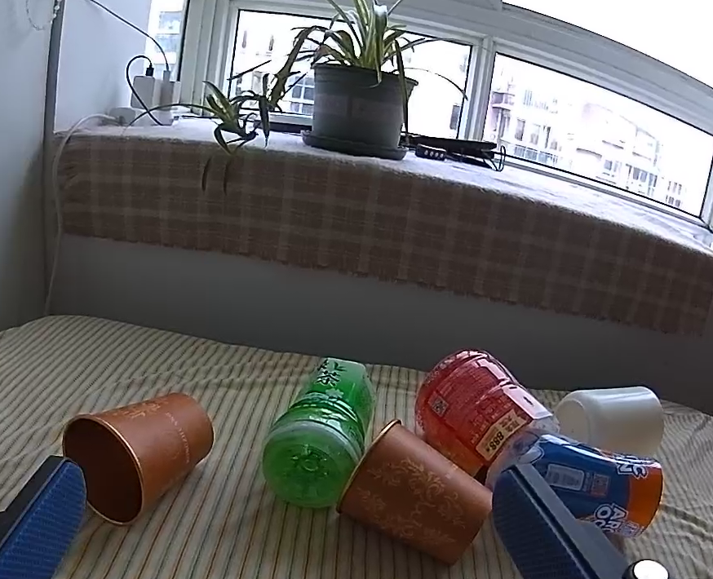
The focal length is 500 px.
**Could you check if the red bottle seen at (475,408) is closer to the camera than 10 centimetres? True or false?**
False

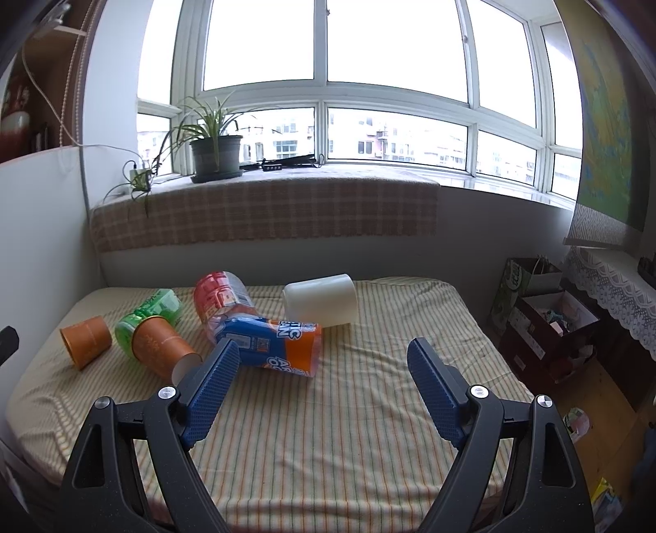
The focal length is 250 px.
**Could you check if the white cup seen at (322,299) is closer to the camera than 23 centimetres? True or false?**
False

